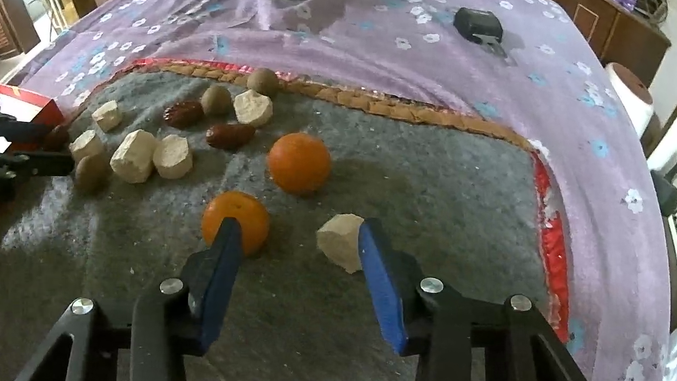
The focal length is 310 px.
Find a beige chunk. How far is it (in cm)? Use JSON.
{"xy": [337, 236], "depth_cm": 13.3}
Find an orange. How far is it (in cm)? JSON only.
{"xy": [298, 159], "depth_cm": 15.8}
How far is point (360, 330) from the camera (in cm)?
12.4
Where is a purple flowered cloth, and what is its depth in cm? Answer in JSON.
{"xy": [380, 29], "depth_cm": 30.6}
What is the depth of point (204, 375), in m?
0.11
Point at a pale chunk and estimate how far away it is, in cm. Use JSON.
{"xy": [173, 154], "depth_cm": 18.7}
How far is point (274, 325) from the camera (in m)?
0.13
